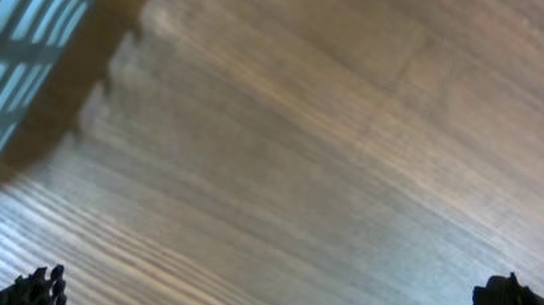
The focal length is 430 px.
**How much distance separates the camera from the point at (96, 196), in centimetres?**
28.0 centimetres

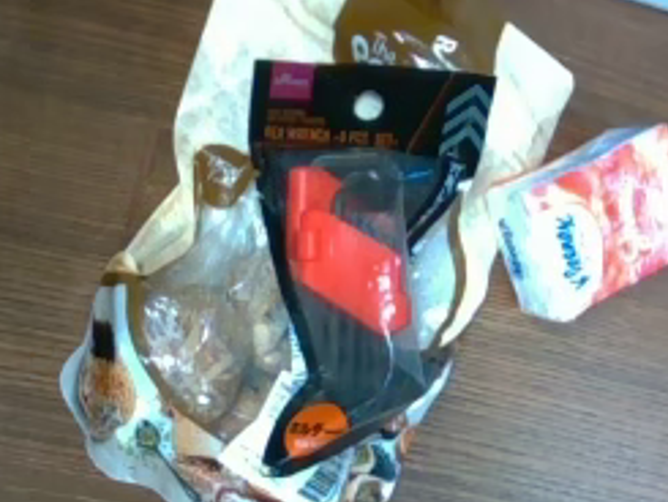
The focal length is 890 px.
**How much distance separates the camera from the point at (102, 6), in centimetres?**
31.2 centimetres

